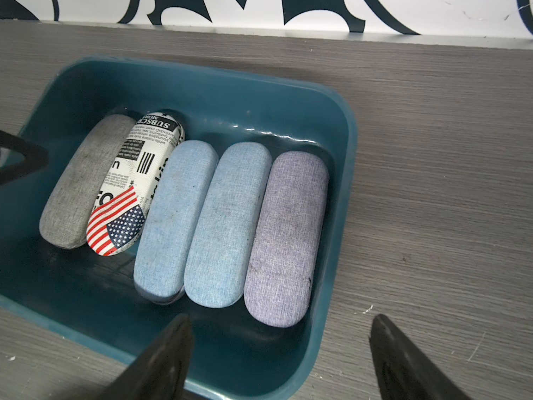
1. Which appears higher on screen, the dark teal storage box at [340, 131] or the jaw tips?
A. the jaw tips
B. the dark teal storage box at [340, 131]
B.
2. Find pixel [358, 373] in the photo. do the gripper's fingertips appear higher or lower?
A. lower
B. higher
B.
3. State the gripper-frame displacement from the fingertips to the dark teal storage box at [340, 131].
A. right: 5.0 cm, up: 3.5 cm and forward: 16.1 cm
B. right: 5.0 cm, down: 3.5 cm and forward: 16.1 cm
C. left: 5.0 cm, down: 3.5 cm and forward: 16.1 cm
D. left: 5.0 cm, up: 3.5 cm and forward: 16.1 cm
A.
